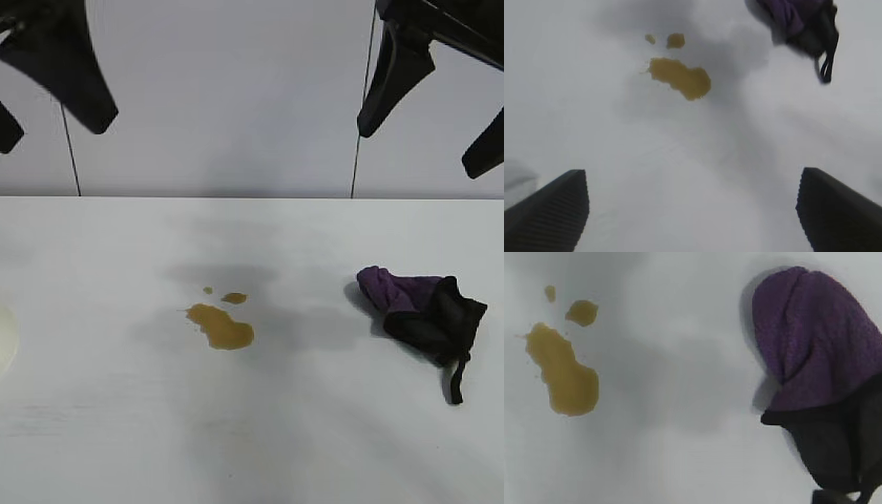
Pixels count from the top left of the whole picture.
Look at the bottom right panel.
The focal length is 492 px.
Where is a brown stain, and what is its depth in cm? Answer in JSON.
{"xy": [563, 370], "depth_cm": 35.0}
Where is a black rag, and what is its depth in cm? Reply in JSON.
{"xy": [840, 388], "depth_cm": 25.4}
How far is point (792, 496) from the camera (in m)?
0.29
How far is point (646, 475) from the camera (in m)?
0.33
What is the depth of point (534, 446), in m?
0.36
